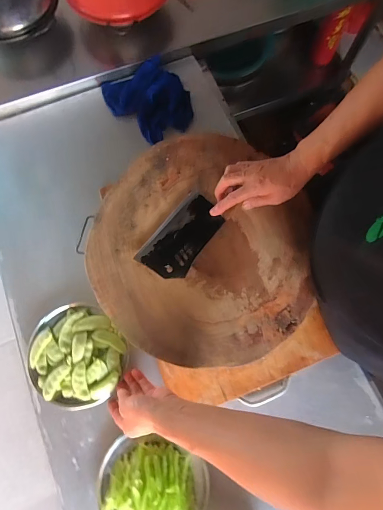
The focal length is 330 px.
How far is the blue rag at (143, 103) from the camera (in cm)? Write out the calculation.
Edge pixels: (146, 60), (184, 131)
Actual span ~ 19.4 cm
Apparent span = sqrt((184 - 146)**2 + (131 - 60)**2) = 81 px
Distance from the camera = focal length * actual span / apparent span = 330 * 19.4 / 81 = 79.0 cm
